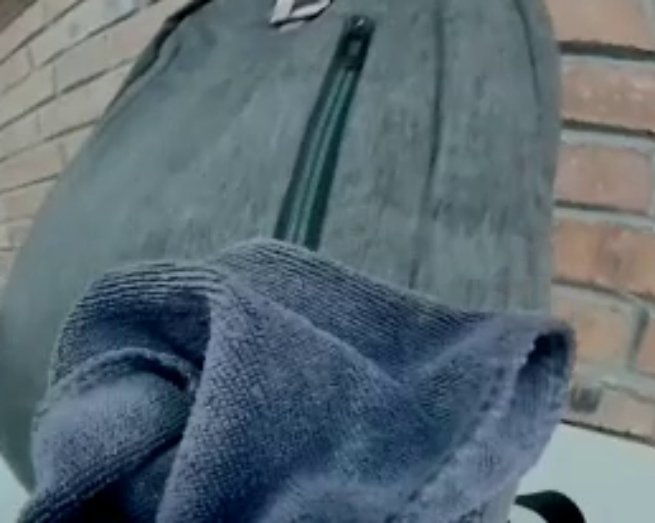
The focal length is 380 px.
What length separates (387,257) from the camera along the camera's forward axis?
11.3cm

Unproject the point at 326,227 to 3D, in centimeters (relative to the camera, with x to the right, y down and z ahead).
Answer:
(0.0, -1.0, 11.6)

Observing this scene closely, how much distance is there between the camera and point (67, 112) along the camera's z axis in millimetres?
471

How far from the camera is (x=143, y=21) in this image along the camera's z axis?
401mm

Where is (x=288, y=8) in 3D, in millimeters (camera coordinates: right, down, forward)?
(-16, -172, 255)

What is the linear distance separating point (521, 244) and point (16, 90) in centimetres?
73.5

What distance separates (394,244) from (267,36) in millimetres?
201

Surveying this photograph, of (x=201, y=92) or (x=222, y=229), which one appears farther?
(x=201, y=92)

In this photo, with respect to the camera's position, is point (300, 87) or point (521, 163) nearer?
point (521, 163)

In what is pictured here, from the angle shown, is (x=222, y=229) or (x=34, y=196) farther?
(x=34, y=196)

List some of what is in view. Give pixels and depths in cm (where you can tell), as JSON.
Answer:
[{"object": "cloth", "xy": [293, 448]}, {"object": "backpack", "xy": [369, 120], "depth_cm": 13.5}]

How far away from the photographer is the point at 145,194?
0.504 feet

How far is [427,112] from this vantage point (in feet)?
0.447

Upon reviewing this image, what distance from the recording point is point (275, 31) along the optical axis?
24.9cm

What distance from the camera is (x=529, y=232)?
0.129 metres

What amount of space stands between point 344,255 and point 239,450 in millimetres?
61

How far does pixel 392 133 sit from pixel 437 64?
43 mm

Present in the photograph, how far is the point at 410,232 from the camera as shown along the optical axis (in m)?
0.118
